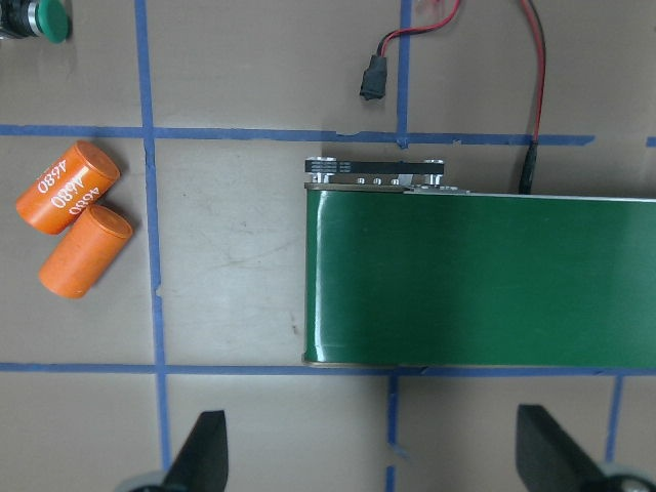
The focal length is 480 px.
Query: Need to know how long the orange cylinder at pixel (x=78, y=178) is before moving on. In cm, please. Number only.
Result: 8.9
